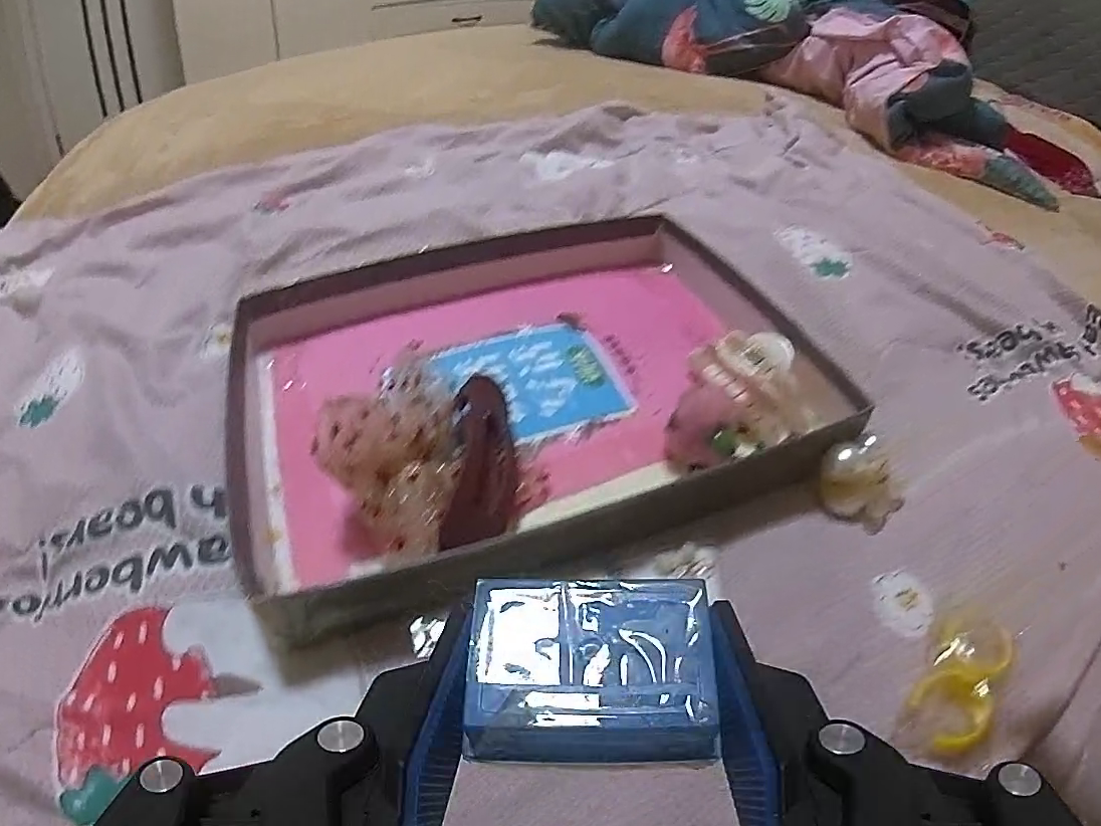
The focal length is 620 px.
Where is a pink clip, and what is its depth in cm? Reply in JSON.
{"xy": [724, 404], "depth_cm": 29.3}
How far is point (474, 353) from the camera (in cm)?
35.4
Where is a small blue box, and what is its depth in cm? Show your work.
Pixel: (589, 670)
Edges: (466, 672), (715, 671)
Apparent size = sqrt((715 - 466)^2 + (672 - 671)^2) = 249 px
True size ≈ 4.1 cm
Distance = focal length * true size / apparent size = 620 * 4.1 / 249 = 10.2 cm
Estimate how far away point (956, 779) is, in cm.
6.9
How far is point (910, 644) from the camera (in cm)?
23.9
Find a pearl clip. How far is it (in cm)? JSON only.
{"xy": [855, 474], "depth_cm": 28.3}
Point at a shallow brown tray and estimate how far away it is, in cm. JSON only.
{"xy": [348, 595], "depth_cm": 21.3}
